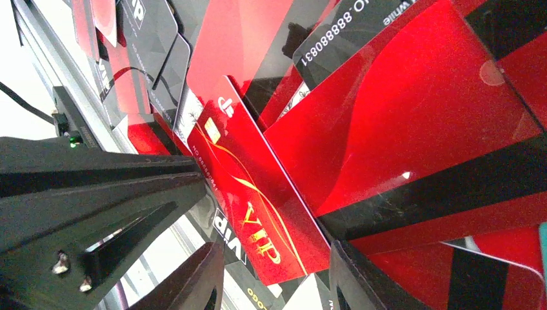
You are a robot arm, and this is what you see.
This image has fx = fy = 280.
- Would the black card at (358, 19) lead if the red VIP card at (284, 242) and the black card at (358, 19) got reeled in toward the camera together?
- yes
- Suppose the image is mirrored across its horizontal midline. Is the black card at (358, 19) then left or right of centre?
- right
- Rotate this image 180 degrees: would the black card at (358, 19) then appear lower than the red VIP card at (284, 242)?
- yes
